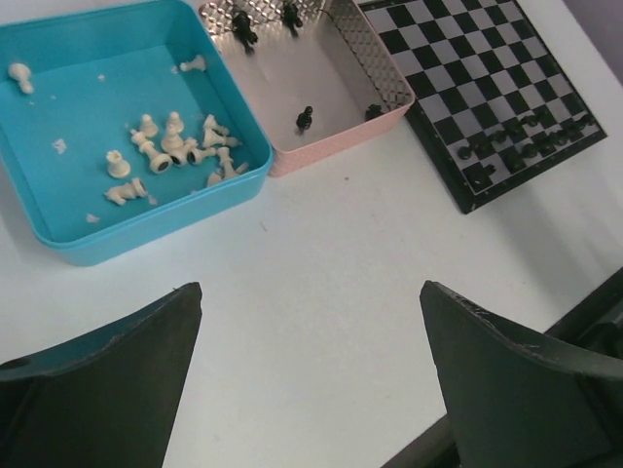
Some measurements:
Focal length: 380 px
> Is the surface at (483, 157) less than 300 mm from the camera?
No
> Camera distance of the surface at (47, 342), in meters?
About 0.284 m from the camera.
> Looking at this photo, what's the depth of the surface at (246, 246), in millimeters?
349 mm from the camera.
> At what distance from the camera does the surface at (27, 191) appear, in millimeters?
295 mm or so.
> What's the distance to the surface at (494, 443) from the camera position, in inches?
Roughly 3.4 in.
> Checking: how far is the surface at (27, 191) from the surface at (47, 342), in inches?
I get 4.6 in.
